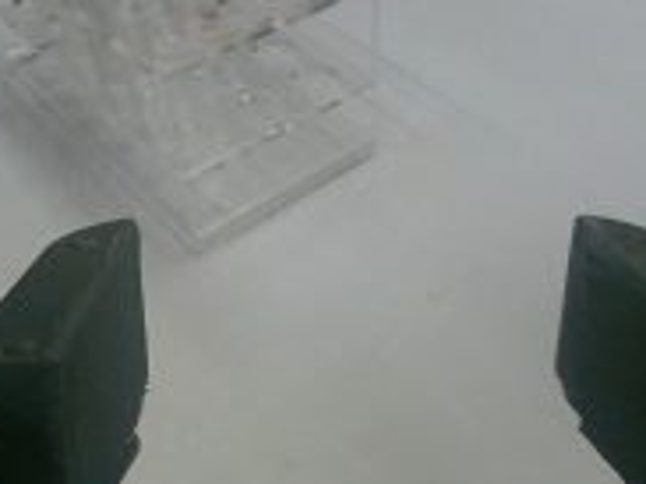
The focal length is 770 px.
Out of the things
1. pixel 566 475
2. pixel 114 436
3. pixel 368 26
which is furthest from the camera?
pixel 368 26

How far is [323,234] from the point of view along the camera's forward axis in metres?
0.26

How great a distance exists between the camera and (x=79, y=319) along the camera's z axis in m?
0.08

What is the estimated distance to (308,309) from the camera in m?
0.24

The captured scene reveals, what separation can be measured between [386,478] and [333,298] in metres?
0.06

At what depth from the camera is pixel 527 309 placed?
0.777 feet

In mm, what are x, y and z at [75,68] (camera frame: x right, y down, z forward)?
(-95, -66, 294)

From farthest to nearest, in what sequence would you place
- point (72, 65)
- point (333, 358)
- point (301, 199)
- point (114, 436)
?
point (72, 65) > point (301, 199) > point (333, 358) > point (114, 436)

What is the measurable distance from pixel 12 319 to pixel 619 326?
67 mm

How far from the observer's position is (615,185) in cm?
27.5

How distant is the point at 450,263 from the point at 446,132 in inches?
2.64

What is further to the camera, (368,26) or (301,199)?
(368,26)

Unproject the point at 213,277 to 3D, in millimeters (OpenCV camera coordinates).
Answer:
(-36, 12, 250)

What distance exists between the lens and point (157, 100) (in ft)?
0.74

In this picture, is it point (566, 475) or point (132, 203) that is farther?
point (132, 203)

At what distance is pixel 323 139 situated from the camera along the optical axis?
290 millimetres

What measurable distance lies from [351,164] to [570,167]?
7.9 centimetres

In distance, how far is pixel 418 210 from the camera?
26.9cm

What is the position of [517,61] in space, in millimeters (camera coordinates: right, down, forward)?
(81, -75, 329)

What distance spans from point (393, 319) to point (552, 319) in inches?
1.89

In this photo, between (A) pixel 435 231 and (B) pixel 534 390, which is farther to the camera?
(A) pixel 435 231

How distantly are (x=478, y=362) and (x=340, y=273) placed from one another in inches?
2.10

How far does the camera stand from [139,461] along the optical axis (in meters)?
0.20
